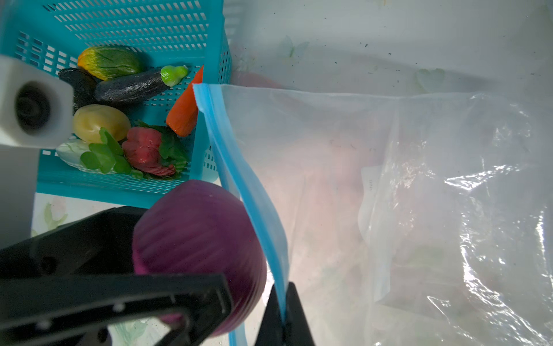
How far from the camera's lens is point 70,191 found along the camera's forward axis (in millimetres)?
211

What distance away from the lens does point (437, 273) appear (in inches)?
9.21

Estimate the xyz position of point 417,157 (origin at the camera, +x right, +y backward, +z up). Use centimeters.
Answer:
(18.0, -25.7, 2.9)

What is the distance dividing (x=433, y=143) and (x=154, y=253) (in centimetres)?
31.4

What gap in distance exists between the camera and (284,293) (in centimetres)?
8.3

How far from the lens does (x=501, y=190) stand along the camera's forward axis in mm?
234

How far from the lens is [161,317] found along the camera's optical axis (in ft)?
0.212

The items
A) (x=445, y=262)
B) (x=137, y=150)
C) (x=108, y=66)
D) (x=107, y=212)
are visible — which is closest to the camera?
(x=107, y=212)

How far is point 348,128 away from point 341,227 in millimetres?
131

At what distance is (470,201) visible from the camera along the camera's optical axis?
0.236m

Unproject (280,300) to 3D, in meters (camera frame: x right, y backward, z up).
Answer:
(0.000, -0.079, -0.045)

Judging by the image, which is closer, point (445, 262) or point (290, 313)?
point (290, 313)

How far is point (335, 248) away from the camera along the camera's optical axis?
0.881 feet

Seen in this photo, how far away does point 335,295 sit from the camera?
264 millimetres

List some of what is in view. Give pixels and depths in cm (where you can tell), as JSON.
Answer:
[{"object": "dark eggplant", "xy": [128, 86], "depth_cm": 29.9}, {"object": "teal basket", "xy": [206, 140]}, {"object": "orange carrot", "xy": [183, 110], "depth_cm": 27.1}, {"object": "zip-top bag", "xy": [433, 195], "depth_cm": 24.3}, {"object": "yellow fruit", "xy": [101, 122]}, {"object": "zipper", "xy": [239, 167]}]

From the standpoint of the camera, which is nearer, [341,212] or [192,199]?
[192,199]

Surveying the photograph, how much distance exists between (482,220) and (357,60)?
249 mm

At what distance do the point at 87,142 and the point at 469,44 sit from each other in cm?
54.4
